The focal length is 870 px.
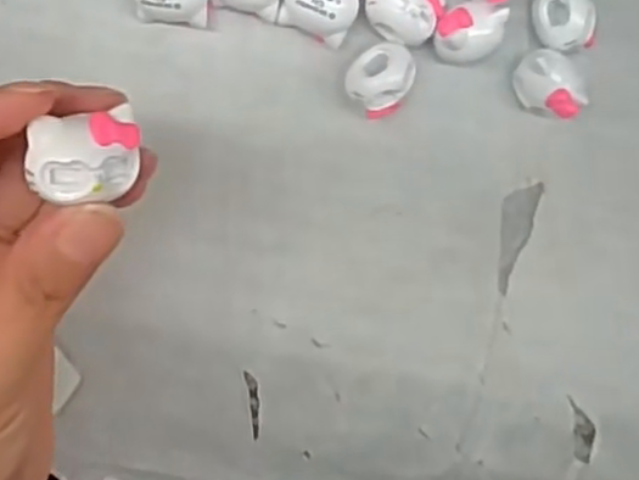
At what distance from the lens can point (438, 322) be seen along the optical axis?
30.7cm

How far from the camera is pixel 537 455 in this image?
1.041 feet

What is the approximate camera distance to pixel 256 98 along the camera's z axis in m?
0.296

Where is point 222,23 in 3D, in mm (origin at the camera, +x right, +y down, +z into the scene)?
(-34, -76, 295)

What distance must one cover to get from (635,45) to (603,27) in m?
0.014

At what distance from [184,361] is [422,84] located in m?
0.126

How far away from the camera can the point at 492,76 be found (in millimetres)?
310

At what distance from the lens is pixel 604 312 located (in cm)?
31.7

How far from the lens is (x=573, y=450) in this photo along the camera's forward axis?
1.045 ft

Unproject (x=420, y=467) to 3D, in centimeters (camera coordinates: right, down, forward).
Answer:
(3.5, 7.7, 31.4)

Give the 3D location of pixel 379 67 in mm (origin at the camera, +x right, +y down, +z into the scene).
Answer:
(20, -58, 287)

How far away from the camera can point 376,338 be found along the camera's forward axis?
1.000 ft

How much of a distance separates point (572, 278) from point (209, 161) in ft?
0.442

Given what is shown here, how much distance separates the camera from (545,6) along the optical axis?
0.973ft

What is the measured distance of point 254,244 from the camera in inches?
11.62

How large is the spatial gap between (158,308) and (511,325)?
12.3 cm

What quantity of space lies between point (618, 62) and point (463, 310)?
0.107 meters

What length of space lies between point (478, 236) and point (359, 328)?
53 mm
